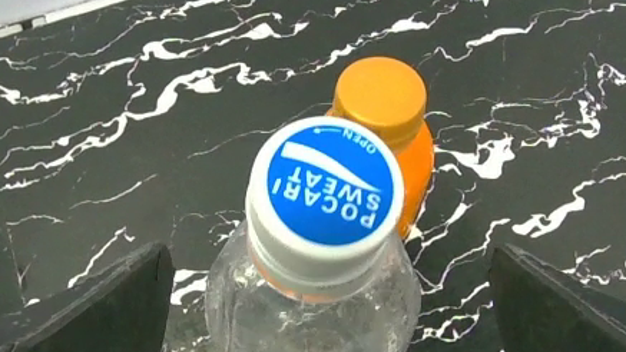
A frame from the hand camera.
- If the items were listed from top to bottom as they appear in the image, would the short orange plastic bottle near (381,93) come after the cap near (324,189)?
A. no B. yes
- A
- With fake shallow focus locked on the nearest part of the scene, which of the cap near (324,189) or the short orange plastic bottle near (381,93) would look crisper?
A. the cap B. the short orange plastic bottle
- A
